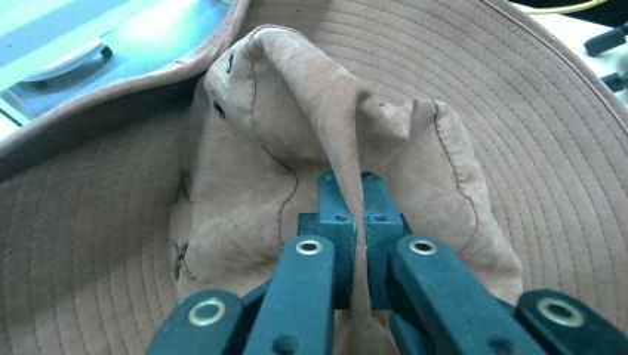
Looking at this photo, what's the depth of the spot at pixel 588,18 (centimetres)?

Approximately 48.2 cm.

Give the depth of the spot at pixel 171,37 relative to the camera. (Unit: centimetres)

Around 169.9 cm.

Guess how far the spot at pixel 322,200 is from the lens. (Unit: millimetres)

Roughly 94 mm from the viewpoint.

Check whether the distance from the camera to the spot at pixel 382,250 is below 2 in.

no

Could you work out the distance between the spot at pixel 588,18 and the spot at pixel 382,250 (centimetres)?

They're about 62.2 cm apart.

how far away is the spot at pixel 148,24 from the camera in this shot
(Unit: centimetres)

Looks like 179.6 cm.

